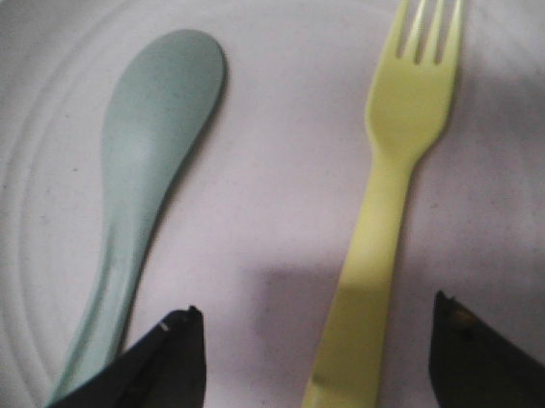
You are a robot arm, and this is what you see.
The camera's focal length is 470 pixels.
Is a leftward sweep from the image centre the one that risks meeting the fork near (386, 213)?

No

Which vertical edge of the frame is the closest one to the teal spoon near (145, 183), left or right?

Left

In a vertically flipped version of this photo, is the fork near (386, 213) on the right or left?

Right

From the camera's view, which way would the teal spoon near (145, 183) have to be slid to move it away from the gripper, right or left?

Left

